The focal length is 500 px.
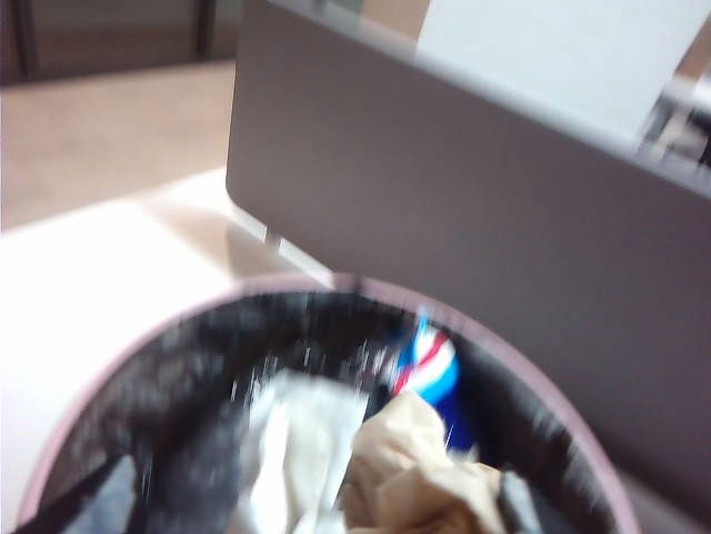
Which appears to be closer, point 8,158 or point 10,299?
point 10,299

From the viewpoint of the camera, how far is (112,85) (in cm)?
269.5

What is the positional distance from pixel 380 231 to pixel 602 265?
24.8 centimetres

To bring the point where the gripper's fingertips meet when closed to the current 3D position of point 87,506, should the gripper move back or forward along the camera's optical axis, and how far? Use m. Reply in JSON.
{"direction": "back", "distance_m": 0.018}

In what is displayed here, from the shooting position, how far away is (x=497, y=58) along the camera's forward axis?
5.600ft

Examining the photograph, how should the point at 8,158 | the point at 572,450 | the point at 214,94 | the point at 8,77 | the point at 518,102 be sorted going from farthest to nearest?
the point at 214,94
the point at 8,77
the point at 8,158
the point at 518,102
the point at 572,450

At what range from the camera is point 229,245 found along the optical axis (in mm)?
733

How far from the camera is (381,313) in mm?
305

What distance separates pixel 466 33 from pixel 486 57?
0.107 meters

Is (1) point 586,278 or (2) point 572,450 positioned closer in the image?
(2) point 572,450

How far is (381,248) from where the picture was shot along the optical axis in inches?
24.25

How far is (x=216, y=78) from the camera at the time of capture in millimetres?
3121

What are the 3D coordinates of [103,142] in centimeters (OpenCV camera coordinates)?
(-112.4, -53.3, 221.1)

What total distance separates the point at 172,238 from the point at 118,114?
207.7 cm

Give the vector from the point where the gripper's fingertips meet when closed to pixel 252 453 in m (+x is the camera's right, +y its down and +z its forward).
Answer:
(-0.036, 0.039, 0.111)

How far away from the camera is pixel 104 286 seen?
2.012ft

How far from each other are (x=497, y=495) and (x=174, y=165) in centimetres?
232.5

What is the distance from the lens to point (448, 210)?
0.537m

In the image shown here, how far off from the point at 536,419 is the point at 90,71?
10.302 ft

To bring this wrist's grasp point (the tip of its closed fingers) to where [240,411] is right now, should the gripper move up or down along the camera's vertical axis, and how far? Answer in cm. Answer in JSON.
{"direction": "down", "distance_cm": 3.8}

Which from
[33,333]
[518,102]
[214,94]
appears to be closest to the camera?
[518,102]

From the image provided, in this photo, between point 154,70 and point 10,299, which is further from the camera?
point 154,70

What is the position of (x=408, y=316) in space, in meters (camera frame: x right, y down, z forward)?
(0.028, 0.031, 0.303)

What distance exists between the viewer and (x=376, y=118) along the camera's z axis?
547 millimetres

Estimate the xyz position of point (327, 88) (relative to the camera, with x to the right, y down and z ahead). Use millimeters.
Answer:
(-39, -199, 570)

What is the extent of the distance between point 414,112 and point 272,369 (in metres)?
0.332

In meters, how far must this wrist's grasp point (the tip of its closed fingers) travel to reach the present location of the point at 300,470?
0.119
